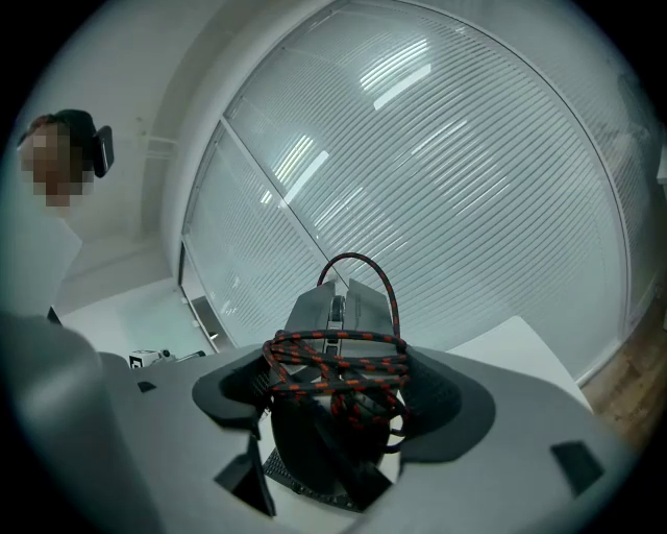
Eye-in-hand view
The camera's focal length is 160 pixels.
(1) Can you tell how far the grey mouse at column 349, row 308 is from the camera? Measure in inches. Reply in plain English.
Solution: The grey mouse at column 349, row 308 sits about 4.4 inches away.
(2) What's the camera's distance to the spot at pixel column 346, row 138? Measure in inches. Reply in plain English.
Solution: Roughly 17.9 inches.
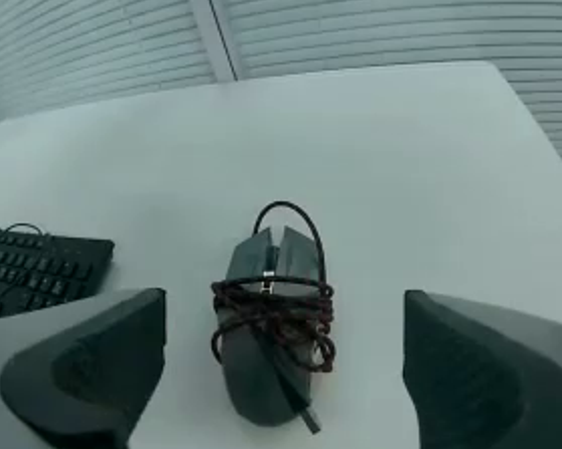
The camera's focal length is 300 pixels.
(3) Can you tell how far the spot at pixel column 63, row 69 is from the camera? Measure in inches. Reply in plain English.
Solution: The spot at pixel column 63, row 69 sits about 20.1 inches away.
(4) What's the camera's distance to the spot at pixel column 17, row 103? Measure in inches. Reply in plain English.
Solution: Roughly 24.4 inches.
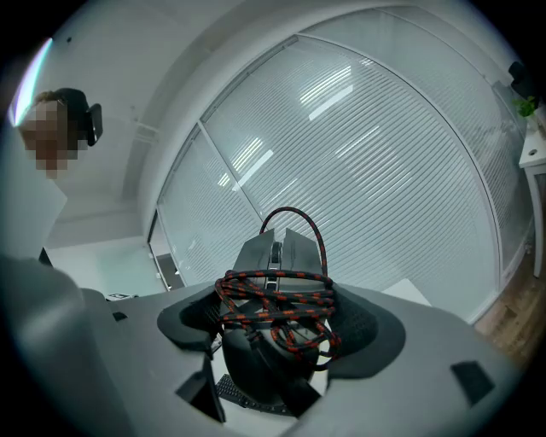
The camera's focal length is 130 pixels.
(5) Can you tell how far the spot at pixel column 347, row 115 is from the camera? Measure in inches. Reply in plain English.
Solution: The spot at pixel column 347, row 115 sits about 18.9 inches away.
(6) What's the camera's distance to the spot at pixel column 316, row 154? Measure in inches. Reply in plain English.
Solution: Roughly 22.3 inches.
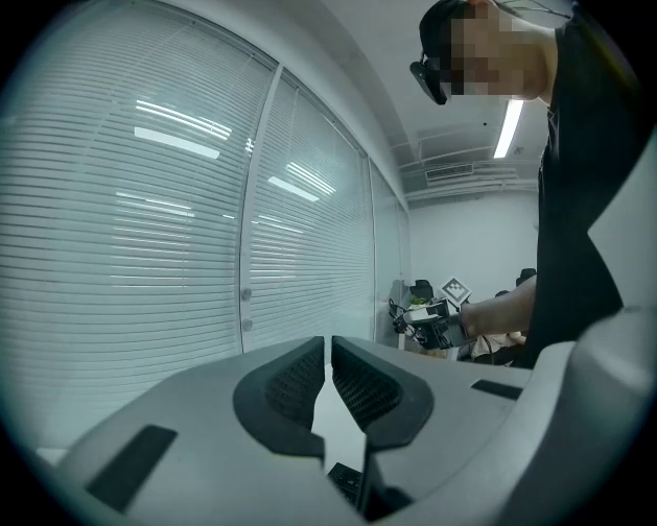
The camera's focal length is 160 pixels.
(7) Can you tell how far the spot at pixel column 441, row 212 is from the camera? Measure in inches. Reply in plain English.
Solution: The spot at pixel column 441, row 212 sits about 121.5 inches away.
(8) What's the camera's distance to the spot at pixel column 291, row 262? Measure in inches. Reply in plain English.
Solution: Roughly 26.2 inches.
